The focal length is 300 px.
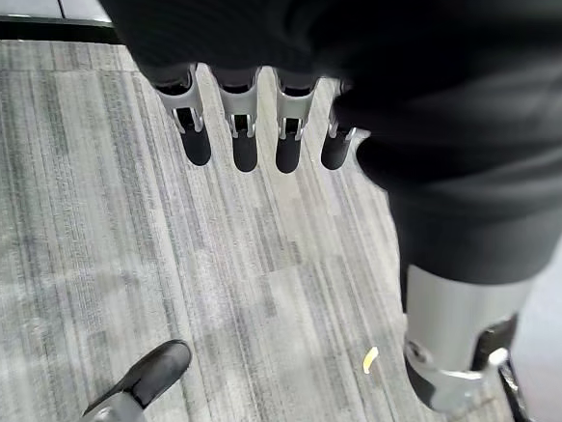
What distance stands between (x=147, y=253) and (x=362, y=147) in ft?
1.970

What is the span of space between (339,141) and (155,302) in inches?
21.39

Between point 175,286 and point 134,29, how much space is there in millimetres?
576

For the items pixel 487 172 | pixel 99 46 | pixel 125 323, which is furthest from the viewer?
pixel 99 46

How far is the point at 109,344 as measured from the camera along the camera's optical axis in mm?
529

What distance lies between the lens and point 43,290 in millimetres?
520

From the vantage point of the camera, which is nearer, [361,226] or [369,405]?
[369,405]

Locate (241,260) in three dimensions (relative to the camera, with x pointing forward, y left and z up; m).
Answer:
(0.642, 0.085, -0.106)

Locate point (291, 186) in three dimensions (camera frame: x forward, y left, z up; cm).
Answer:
(73.4, -2.6, 5.8)

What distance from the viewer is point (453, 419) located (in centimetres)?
69.2

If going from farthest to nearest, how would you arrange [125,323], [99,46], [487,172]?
[99,46]
[125,323]
[487,172]

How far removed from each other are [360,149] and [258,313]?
23.29 inches

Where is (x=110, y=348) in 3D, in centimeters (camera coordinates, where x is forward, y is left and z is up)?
(52.7, 30.4, -24.5)

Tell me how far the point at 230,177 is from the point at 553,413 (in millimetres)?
1011

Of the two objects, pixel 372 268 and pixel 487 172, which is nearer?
pixel 487 172

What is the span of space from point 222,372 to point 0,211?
1.592 ft

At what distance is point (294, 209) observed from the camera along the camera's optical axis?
0.719 metres

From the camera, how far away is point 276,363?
0.591 meters

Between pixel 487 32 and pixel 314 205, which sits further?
pixel 314 205

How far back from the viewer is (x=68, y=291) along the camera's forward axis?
1.745 ft

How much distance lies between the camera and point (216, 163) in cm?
69.0

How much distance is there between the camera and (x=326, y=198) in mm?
758

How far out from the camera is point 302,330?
630mm
